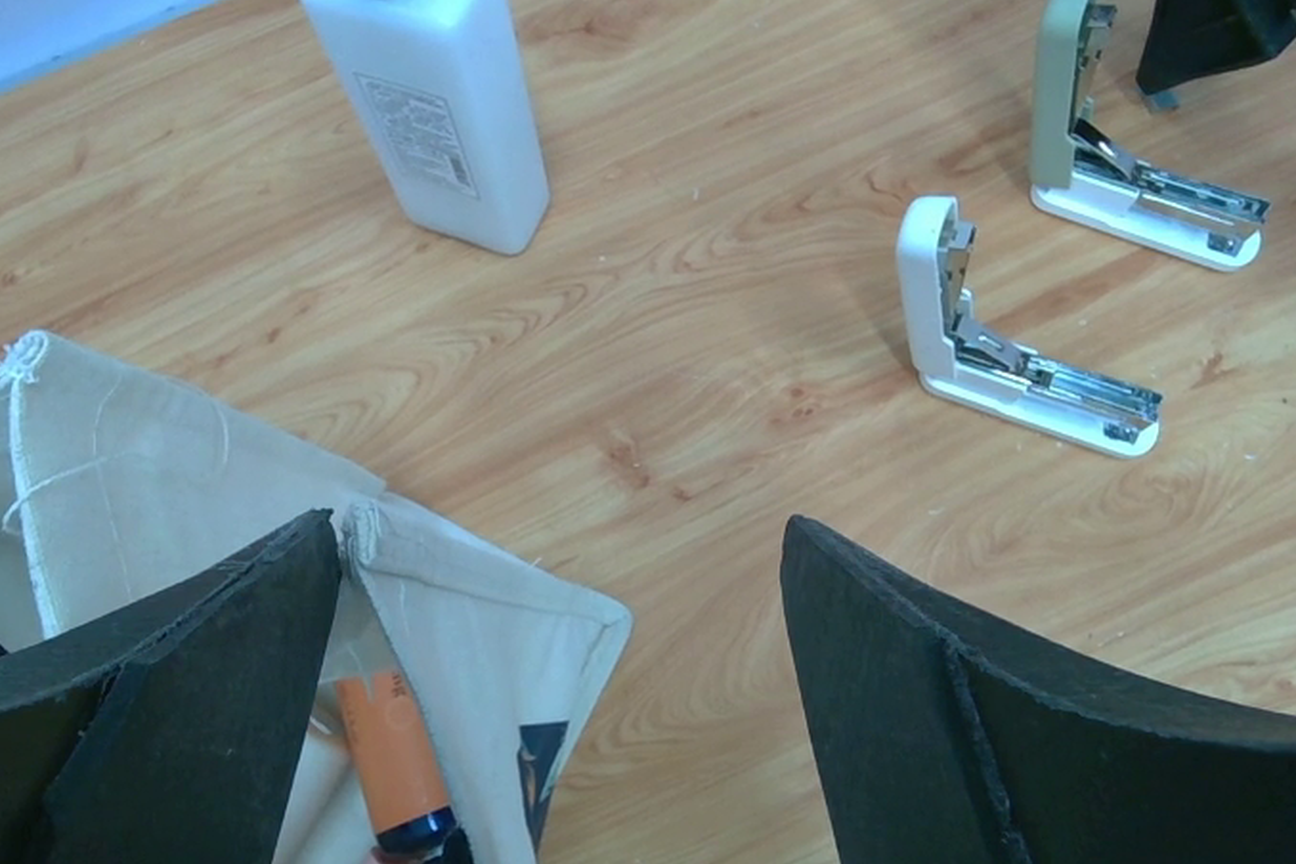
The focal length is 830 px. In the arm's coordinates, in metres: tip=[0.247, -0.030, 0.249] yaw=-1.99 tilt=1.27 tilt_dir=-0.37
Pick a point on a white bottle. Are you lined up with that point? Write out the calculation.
White bottle: at (411, 25)
Going straight down, the gripper lands at: (636, 670)
Error right in the picture ≈ -0.071 m
Error up in the picture ≈ 0.222 m
Picture right, in the arm's axes = (cos(yaw), sin(yaw)) = (cos(-1.99), sin(-1.99)) = (-0.407, -0.913)
Picture up, in the arm's axes = (-sin(yaw), cos(yaw)) = (0.913, -0.407)
Move = error right * picture right + error up * picture up = -0.071 * (-0.407, -0.913) + 0.222 * (0.913, -0.407) = (0.232, -0.026) m
Goal = tip + move = (0.247, -0.030) + (0.232, -0.026) = (0.479, -0.056) m
Length of the move = sqrt(0.232^2 + (-0.026)^2) = 0.233 m
Lined up (within 0.02 m)? 0.233 >= 0.02, so no
